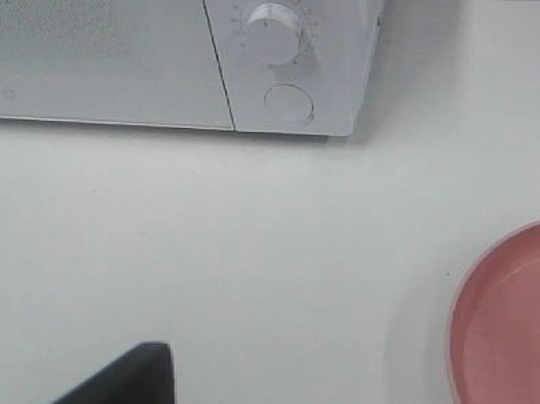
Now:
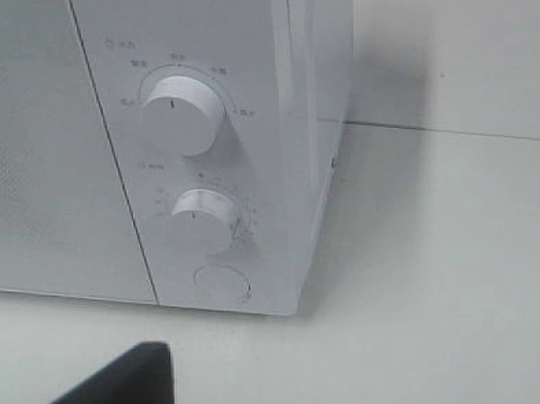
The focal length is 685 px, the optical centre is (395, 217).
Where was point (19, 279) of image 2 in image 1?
[117, 110]
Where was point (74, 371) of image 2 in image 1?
[168, 182]
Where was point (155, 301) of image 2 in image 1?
[233, 127]
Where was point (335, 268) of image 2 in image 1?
[385, 106]
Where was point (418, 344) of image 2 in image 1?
[461, 158]
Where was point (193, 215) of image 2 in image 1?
[264, 22]
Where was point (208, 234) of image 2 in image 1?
[277, 42]
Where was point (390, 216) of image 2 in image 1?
[432, 66]
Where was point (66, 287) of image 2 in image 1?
[156, 117]
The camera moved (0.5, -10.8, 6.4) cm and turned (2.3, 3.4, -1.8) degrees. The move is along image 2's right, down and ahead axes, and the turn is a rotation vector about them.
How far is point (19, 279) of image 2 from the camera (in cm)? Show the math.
In image 1: (117, 110)
Lens distortion: small
Without the rotation = (117, 110) rotated by (-2.3, -3.4, 1.8) degrees = (73, 126)
Parallax in y = 126 - 279 = -153 px
Pixels from centre = 126 - 217 = -91 px
Depth = (focal length × move down - pixels from centre × move ahead) / parallax = (685 × (-10.8) - (-91) × 6.4) / (-153) = (-7398 - (-582.4)) / (-153) = -6815.6 / (-153) = 44.5 cm
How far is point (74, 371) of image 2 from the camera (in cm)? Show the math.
In image 1: (168, 182)
Lens distortion: small
Without the rotation = (168, 182) rotated by (-2.3, -3.4, 1.8) degrees = (123, 201)
Parallax in y = 201 - 371 = -170 px
Pixels from centre = 201 - 217 = -16 px
Depth = (focal length × move down - pixels from centre × move ahead) / parallax = (685 × (-10.8) - (-16) × 6.4) / (-170) = (-7398 - (-102.4)) / (-170) = -7295.6 / (-170) = 42.9 cm
